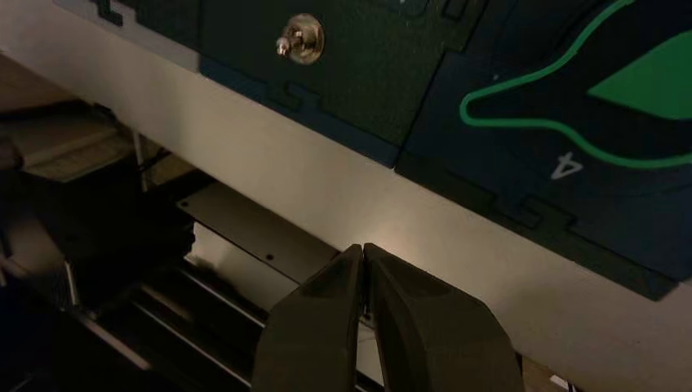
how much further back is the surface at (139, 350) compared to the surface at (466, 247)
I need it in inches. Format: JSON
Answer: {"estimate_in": 2.7}
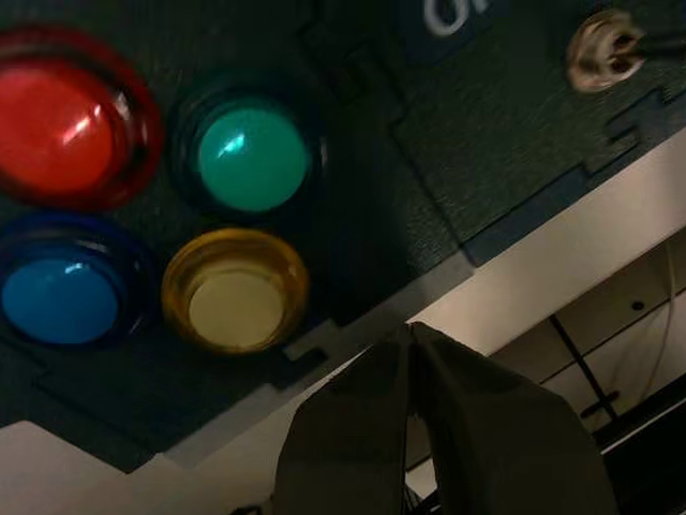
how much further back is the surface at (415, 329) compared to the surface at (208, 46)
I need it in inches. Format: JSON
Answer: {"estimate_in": 1.5}
